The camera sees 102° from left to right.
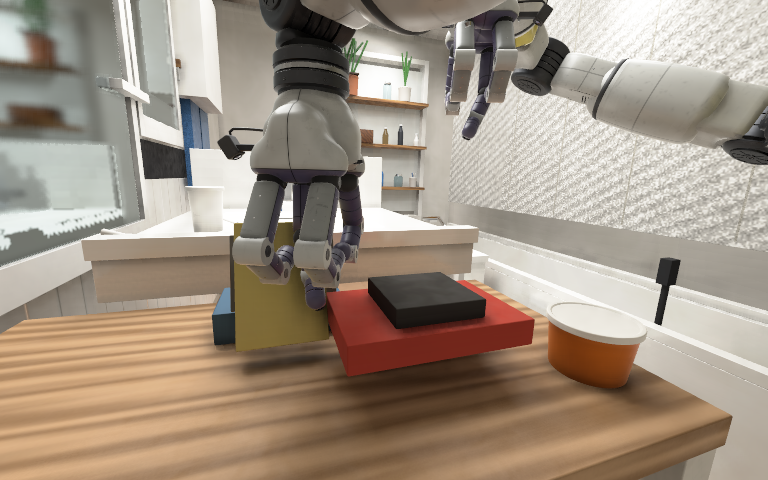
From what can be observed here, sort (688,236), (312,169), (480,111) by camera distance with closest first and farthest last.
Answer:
(312,169)
(480,111)
(688,236)

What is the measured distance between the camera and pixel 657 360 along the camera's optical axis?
109.6 centimetres

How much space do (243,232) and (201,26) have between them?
1.908m

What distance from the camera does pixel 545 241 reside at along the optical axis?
259.9 cm

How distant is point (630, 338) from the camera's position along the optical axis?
374 millimetres

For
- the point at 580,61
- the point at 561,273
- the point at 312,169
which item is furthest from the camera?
the point at 561,273

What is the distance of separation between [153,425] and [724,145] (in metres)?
1.136

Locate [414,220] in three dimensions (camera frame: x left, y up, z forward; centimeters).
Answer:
(-11.3, 7.2, 116.9)

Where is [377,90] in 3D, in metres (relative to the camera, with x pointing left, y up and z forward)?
(0.071, 1.624, 3.425)

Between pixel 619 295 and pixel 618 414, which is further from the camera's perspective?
pixel 619 295

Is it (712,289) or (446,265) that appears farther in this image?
(712,289)

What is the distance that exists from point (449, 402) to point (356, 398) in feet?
0.356

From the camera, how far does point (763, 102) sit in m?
0.638

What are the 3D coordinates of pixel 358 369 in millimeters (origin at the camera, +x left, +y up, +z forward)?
(27, -135, 329)

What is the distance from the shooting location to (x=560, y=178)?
199.4 cm

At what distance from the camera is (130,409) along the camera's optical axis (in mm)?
343

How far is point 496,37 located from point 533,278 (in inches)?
55.28

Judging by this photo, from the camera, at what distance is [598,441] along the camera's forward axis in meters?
0.317

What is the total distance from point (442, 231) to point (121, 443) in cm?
67.2

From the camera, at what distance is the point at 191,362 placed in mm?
430

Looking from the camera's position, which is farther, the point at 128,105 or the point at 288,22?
the point at 128,105

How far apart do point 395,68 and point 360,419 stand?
12.419ft

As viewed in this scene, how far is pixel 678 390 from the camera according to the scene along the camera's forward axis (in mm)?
399
